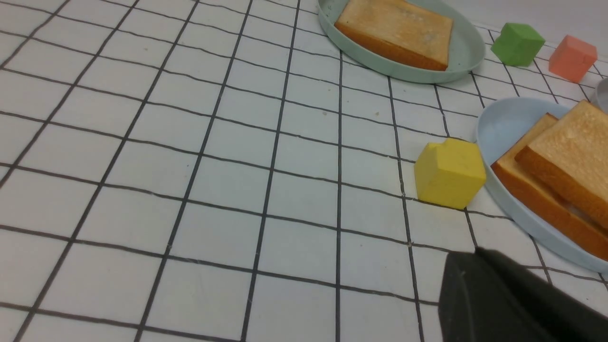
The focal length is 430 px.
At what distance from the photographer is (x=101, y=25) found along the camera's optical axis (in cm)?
34.7

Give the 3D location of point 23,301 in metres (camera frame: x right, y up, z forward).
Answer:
(-0.125, -0.055, 0.189)

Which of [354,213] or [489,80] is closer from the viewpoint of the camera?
[354,213]

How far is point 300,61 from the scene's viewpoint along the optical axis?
15.14 inches

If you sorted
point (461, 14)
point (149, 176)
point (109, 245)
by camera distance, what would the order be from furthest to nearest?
1. point (461, 14)
2. point (149, 176)
3. point (109, 245)

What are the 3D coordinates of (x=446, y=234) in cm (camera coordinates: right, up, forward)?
(9.2, -3.8, 28.1)

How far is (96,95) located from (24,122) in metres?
0.047

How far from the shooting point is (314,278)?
234 millimetres

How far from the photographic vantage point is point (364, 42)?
414mm

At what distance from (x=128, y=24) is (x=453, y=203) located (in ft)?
0.965

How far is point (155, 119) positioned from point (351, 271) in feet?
0.534

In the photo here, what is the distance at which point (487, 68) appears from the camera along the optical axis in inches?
18.22

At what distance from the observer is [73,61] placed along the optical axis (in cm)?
30.8

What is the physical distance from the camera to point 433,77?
15.66 inches

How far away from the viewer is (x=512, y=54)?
0.470m

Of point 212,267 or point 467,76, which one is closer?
point 212,267

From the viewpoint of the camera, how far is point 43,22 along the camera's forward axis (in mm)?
331

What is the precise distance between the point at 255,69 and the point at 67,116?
0.147m

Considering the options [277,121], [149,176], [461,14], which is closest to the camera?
[149,176]

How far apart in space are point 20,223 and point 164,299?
0.270ft

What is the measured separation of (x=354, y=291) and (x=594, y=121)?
258 millimetres

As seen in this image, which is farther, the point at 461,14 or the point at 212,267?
the point at 461,14

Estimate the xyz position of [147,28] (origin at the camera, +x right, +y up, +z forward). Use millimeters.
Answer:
(-133, 123, 360)
